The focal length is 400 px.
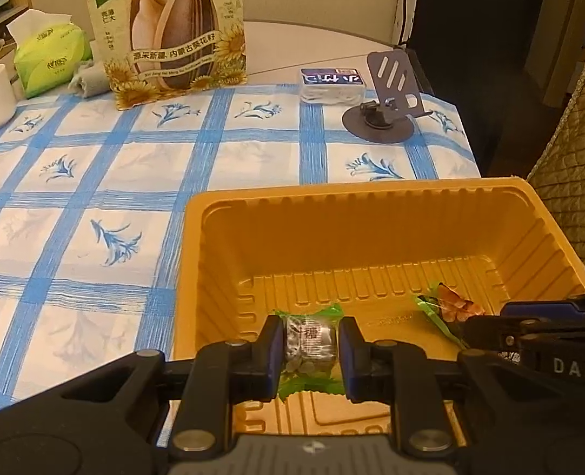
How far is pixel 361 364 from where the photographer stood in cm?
9.9

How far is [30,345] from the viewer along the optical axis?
0.864ft

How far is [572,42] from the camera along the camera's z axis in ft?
6.262

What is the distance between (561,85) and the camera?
7.035 feet

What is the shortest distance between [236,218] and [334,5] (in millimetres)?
1003

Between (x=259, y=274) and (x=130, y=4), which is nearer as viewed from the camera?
(x=259, y=274)

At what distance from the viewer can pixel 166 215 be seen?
36.4cm

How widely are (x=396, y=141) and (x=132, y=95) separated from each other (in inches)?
14.00

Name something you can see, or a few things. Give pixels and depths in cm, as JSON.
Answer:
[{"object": "phone stand", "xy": [383, 101], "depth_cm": 41.6}, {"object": "large sunflower seed bag", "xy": [167, 4], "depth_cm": 42.2}, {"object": "orange plastic tray", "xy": [556, 242], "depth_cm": 25.9}, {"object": "tissue pack", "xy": [48, 58], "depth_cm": 53.3}, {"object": "small box", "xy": [332, 82], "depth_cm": 49.0}, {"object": "small green-wrapped candy", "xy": [310, 345], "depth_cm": 13.5}]

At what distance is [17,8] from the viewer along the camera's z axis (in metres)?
0.986

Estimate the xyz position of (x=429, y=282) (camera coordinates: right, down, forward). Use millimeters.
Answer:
(110, 37, 312)

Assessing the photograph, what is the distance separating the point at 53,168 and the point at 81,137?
0.064m

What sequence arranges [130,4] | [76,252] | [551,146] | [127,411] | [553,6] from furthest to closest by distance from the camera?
[553,6], [551,146], [130,4], [76,252], [127,411]

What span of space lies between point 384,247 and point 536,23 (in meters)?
0.799

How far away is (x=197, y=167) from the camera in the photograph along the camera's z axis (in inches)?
16.26

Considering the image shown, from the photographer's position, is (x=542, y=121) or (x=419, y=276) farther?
(x=542, y=121)

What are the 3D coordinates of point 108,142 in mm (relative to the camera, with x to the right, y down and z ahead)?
(-227, -114, 449)

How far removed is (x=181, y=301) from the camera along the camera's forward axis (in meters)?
0.224
